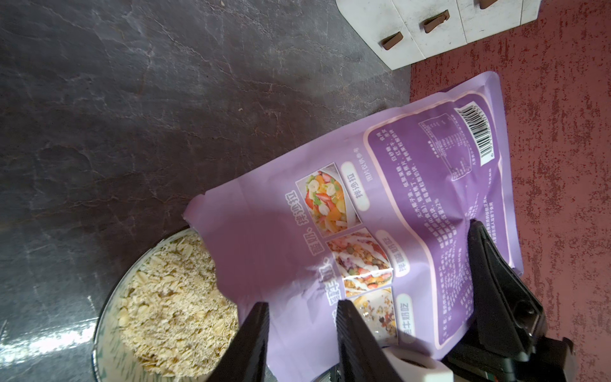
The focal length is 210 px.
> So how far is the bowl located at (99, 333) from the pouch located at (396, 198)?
I get 175 mm.
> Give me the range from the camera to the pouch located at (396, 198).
Somewhere near 132 mm.
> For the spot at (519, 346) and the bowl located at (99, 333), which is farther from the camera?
The spot at (519, 346), by depth.
